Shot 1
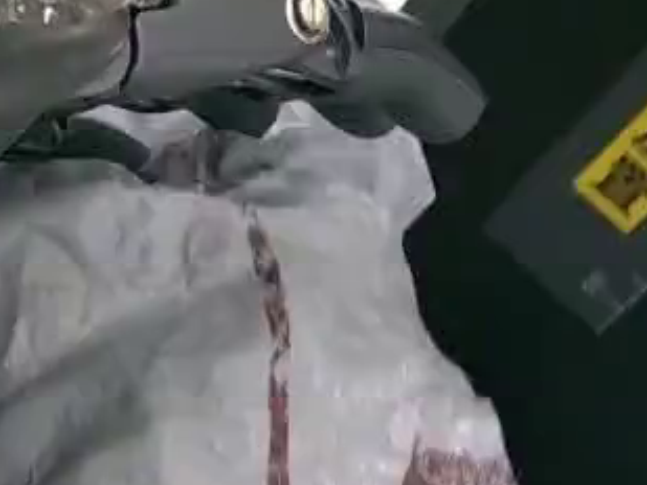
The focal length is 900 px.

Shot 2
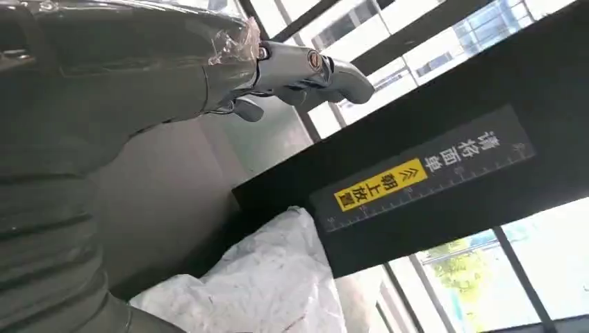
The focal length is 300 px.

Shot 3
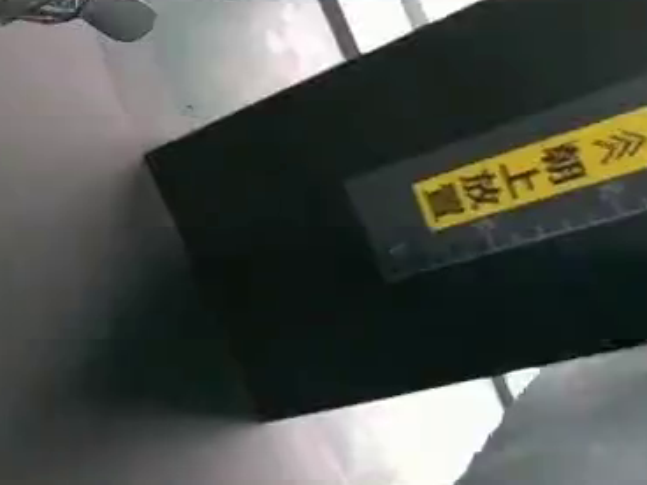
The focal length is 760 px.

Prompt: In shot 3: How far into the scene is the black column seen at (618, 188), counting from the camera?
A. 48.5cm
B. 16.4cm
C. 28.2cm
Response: C. 28.2cm

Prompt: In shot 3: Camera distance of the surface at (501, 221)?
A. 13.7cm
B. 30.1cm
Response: B. 30.1cm

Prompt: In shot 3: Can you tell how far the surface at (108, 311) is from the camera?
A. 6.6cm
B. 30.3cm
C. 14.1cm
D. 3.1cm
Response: B. 30.3cm

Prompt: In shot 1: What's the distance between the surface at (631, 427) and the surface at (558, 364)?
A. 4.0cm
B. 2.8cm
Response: B. 2.8cm

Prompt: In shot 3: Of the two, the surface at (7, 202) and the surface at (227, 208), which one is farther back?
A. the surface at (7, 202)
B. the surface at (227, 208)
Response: B. the surface at (227, 208)

